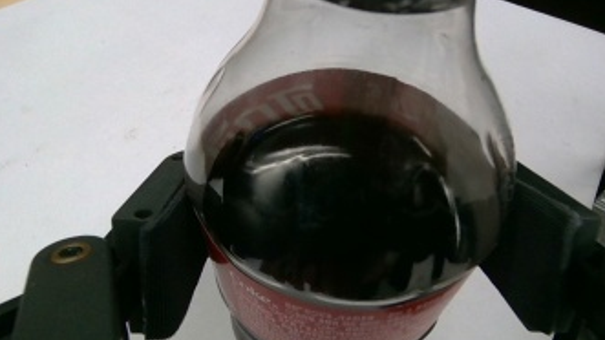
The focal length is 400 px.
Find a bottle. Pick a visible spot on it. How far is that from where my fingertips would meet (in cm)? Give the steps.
Where the fingertips would meet: pixel (342, 177), depth ≈ 11.2 cm
Bottle: pixel (351, 150), depth ≈ 6.6 cm
Ahead = object depth - fingertip depth = 6.6 - 11.2 = -4.6 cm
Right of the fingertips ≈ -0.2 cm
Down from the fingertips ≈ -0.5 cm
Total distance = sqrt(ahead^2 + right^2 + down^2) = sqrt((-4.6)^2 + (-0.2)^2 + (-0.5)^2) = 4.6 cm
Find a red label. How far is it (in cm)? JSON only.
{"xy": [328, 335], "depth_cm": 7.9}
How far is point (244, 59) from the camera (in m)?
0.071
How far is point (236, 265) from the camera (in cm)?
7.6
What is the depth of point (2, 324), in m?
0.067
